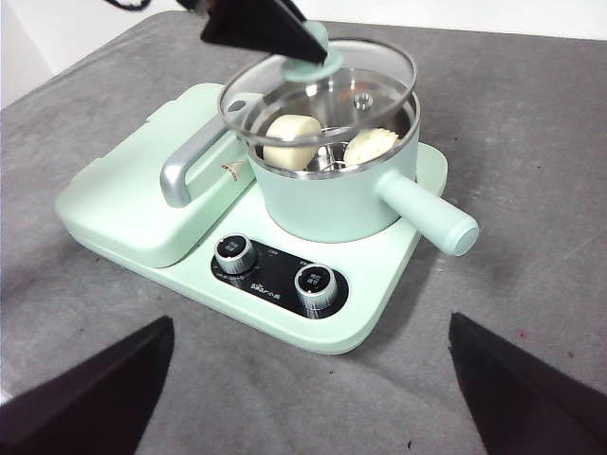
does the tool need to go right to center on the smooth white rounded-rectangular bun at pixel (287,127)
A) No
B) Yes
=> A)
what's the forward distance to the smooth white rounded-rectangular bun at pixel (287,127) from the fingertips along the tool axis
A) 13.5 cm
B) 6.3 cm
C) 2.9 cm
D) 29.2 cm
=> D)
